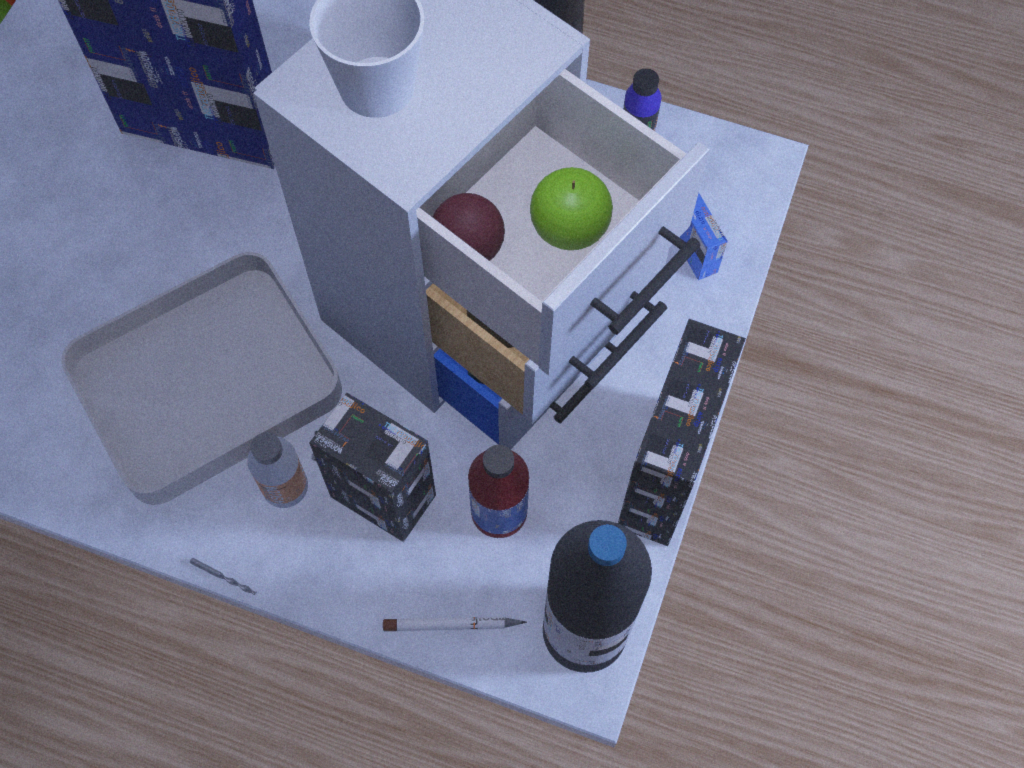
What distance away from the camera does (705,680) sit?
187.1 cm

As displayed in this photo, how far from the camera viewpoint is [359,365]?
4.612 feet

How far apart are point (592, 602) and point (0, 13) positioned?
145.6 centimetres

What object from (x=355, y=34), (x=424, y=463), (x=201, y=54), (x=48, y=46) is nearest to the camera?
(x=355, y=34)

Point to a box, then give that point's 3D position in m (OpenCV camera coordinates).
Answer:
(679, 431), at (0.156, 0.044, 1.158)

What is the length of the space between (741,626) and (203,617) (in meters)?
0.823

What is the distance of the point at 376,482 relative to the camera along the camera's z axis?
3.861 ft

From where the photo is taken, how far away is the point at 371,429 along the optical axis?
3.933 feet

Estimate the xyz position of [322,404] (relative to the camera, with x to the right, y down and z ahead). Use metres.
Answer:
(-0.206, 0.022, 1.357)

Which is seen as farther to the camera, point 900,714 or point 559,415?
point 900,714

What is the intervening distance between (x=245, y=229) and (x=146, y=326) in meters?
0.165

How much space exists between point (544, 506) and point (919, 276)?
3.616ft

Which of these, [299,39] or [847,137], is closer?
[299,39]

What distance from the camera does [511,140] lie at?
3.843 ft

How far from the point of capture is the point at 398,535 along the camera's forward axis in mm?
1307

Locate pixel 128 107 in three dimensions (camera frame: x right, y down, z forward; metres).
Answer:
(-0.453, -0.326, 1.470)

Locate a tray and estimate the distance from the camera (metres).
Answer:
(200, 376), 1.396 metres

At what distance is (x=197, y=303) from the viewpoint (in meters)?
1.433

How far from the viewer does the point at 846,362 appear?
2087 millimetres
